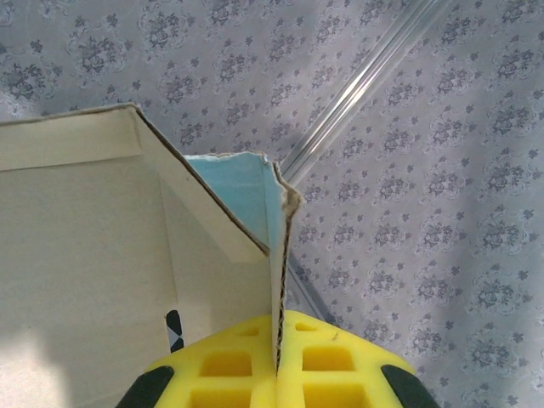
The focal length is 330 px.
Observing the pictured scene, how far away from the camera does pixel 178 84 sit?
486 millimetres

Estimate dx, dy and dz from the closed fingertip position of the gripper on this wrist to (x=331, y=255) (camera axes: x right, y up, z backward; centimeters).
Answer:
(11.7, -6.7, -57.4)

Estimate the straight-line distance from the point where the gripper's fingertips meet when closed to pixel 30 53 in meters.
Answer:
0.443

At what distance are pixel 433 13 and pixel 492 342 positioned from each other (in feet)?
1.764

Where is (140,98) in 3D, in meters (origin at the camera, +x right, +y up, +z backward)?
(-0.189, 0.152, -0.472)

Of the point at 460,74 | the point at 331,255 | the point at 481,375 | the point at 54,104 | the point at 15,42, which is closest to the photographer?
the point at 15,42

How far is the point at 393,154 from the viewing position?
60.1 cm

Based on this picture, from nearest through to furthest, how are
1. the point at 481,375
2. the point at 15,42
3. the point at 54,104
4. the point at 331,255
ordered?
the point at 15,42
the point at 54,104
the point at 481,375
the point at 331,255

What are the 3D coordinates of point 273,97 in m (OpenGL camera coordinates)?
(0.000, 0.191, -0.593)

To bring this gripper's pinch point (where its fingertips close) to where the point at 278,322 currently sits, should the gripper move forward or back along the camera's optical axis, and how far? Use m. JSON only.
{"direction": "back", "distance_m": 0.018}

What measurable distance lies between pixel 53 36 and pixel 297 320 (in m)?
0.443

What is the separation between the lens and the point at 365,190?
2.068ft

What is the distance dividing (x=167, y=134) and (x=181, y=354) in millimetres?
516

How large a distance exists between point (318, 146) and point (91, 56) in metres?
0.438

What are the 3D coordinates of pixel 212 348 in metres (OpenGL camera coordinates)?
(-0.013, -0.031, -0.072)

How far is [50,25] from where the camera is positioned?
0.363 metres

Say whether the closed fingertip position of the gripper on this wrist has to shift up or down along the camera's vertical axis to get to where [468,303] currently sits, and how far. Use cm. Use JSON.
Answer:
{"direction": "down", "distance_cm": 11.5}

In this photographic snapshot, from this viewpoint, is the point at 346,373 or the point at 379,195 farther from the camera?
the point at 379,195

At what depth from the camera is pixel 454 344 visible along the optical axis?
0.504 metres

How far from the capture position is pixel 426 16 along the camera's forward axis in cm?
57.2

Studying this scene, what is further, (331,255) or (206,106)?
(331,255)

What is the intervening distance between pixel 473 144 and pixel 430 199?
10.5 cm

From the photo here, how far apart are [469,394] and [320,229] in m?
0.365

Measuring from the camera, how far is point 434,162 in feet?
1.808

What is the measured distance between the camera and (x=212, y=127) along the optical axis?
22.47 inches

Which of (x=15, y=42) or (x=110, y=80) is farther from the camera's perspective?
(x=110, y=80)

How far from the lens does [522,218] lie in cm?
46.2
